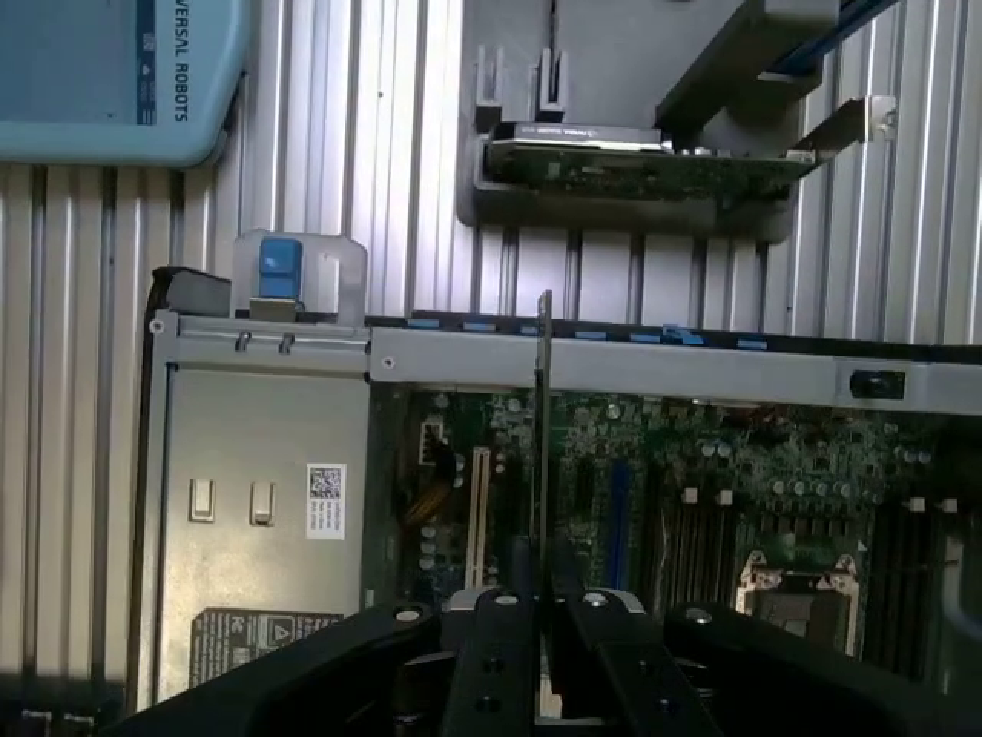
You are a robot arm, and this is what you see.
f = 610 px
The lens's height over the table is 36.9 cm.
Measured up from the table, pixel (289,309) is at 16.2 cm.
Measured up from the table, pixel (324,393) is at 16.6 cm.
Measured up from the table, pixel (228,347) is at 16.9 cm.
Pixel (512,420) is 1.9 cm above the table.
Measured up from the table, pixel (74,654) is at 0.0 cm.
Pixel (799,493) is 2.7 cm above the table.
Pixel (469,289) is 0.0 cm above the table.
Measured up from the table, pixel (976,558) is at 2.9 cm.
